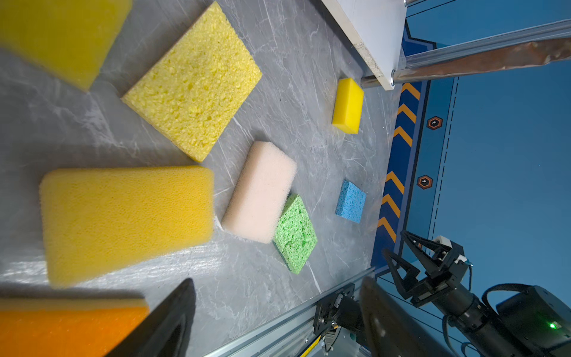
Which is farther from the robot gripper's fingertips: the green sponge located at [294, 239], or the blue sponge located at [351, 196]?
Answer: blue sponge
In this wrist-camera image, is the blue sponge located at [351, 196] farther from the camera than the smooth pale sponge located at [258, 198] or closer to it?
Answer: farther
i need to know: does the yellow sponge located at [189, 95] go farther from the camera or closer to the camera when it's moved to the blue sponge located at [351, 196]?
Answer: farther
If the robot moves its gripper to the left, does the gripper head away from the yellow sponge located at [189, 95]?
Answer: No.
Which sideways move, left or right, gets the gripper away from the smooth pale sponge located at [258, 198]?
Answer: right
